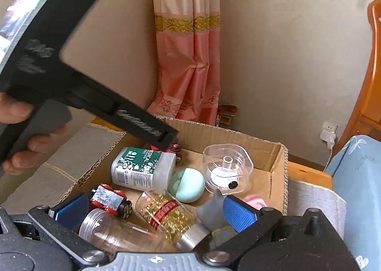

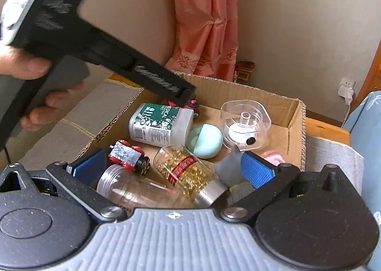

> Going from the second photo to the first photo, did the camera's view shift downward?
no
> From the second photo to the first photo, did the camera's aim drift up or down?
up
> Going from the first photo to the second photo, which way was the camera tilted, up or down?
down
